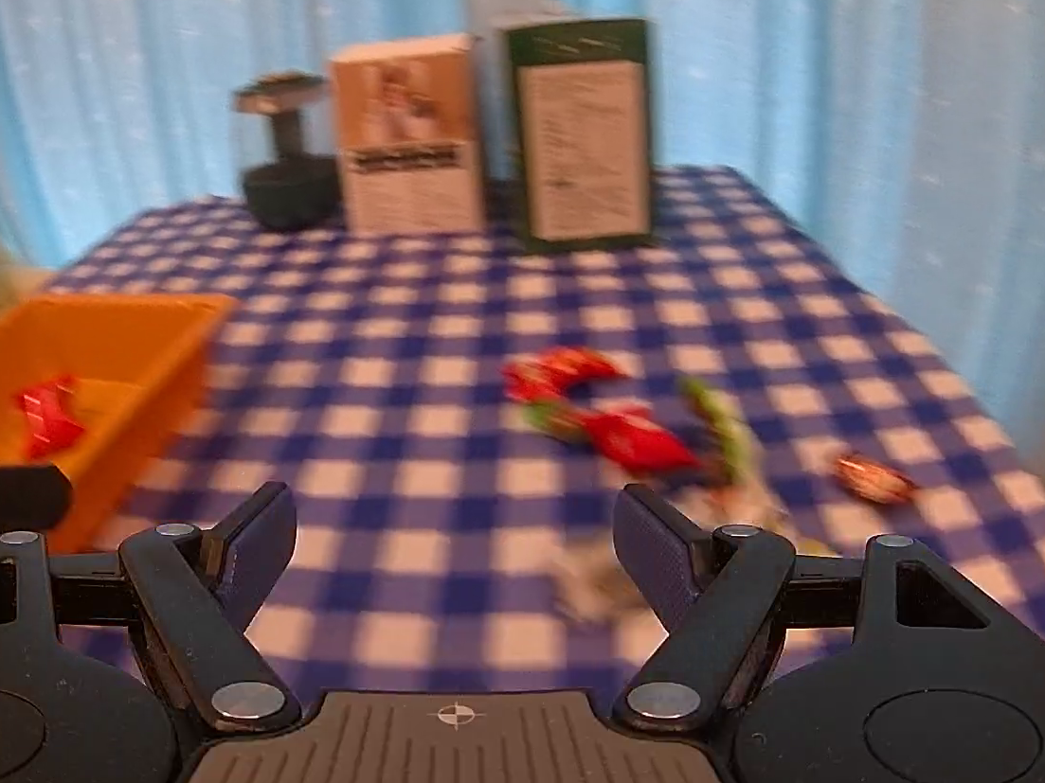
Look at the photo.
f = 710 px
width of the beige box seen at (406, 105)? 0.138 m
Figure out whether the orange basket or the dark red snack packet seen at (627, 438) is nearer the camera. the dark red snack packet
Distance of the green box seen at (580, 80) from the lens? 0.544 m
